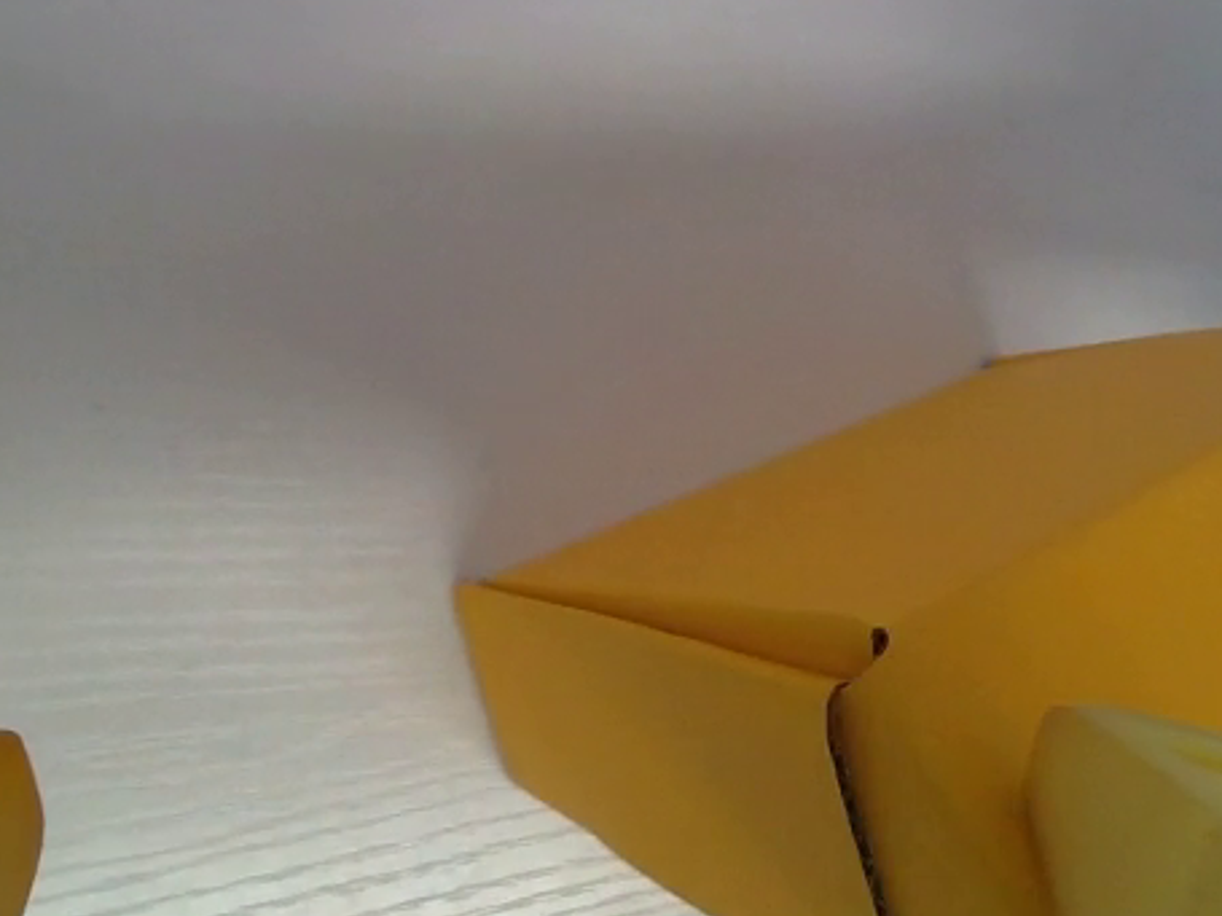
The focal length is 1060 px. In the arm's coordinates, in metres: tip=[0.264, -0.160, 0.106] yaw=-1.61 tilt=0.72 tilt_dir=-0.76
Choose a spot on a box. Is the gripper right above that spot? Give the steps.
Box: at (901, 608)
Where the gripper would land: (224, 629)
Error right in the image ≈ 0.036 m
Error up in the image ≈ 0.013 m
Image right, in the arm's axes = (cos(yaw), sin(yaw)) = (cos(-1.61), sin(-1.61)) = (-0.039, -0.999)
Image up, in the arm's axes = (-sin(yaw), cos(yaw)) = (0.999, -0.039)
Move = error right × image right + error up × image up = 0.036 × (-0.039, -0.999) + 0.013 × (0.999, -0.039) = (0.012, -0.036) m
New position = tip + move = (0.264, -0.160) + (0.012, -0.036) = (0.276, -0.196) m
Length of the move = √(0.012² + (-0.036)²) = 0.038 m
Lined up (within 0.02 m)? 0.038 ≥ 0.02, so no
